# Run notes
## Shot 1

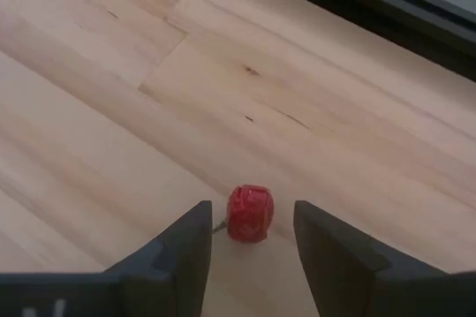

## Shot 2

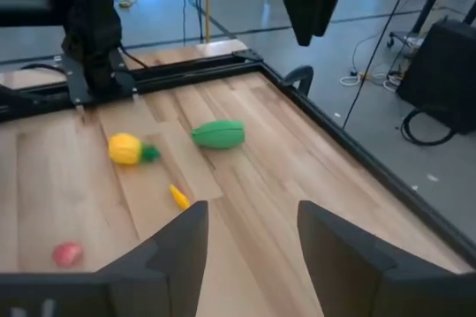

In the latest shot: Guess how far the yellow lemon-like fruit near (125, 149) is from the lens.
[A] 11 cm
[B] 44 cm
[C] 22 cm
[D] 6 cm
B
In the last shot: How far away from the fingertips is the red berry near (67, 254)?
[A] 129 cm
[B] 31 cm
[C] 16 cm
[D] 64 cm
B
